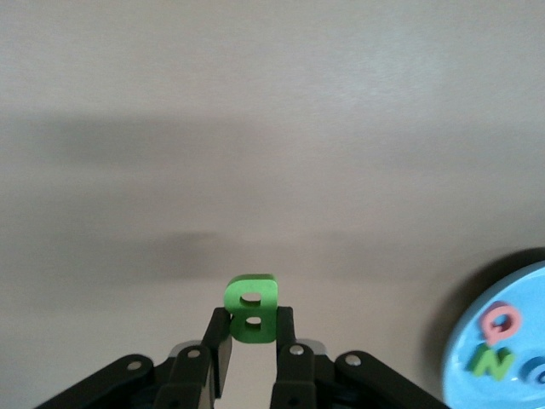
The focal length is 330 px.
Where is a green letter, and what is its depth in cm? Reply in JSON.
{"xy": [254, 317], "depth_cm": 15.2}
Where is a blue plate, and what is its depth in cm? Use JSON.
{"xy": [470, 385], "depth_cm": 29.5}
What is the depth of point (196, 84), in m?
0.215
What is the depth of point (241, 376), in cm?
28.5
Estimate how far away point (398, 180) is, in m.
0.245
